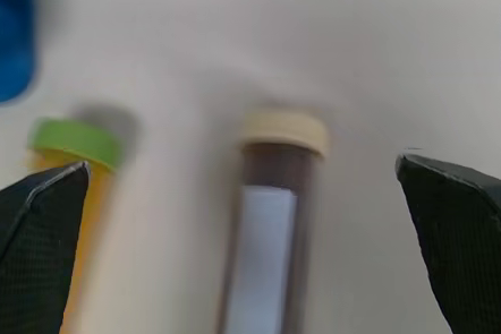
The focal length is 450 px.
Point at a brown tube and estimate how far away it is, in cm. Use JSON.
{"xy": [263, 270], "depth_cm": 14.5}
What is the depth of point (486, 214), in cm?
7.0
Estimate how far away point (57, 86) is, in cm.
20.0
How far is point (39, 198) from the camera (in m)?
0.074
